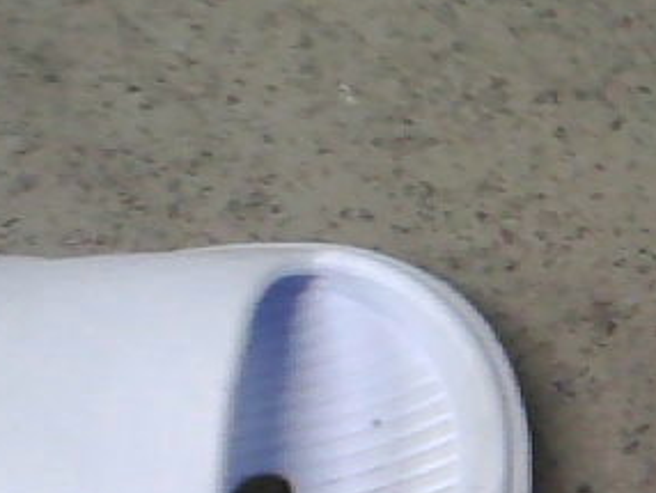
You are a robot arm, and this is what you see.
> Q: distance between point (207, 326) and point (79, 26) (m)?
0.156 m.
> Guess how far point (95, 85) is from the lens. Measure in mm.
320 mm.
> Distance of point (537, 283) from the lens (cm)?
23.6 cm.
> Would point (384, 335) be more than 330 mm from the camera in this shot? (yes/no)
No.
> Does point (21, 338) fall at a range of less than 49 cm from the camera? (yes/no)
Yes.
